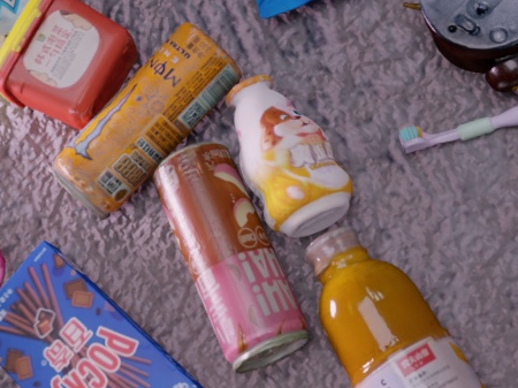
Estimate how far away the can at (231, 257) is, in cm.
70.2
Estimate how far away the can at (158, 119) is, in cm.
75.1
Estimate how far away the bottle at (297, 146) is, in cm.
70.9
